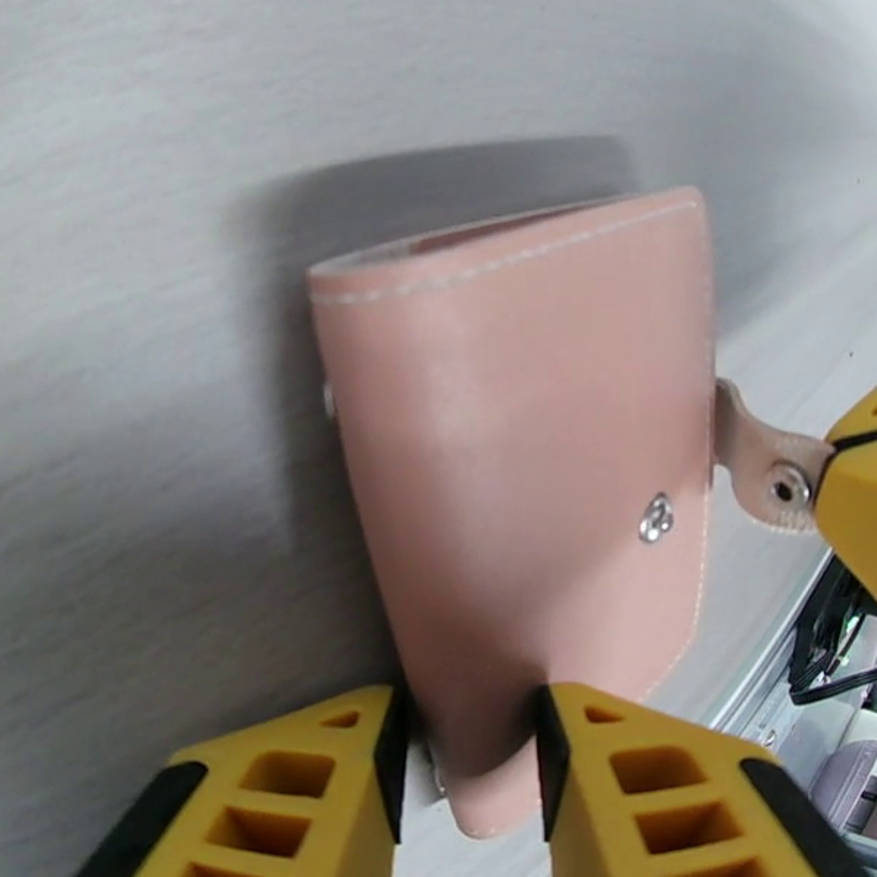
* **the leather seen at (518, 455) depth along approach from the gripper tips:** 5 mm.
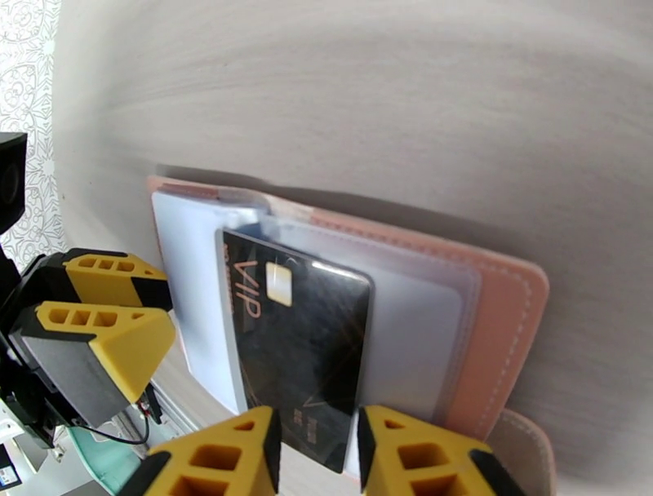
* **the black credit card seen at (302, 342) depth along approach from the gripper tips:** 13 mm.
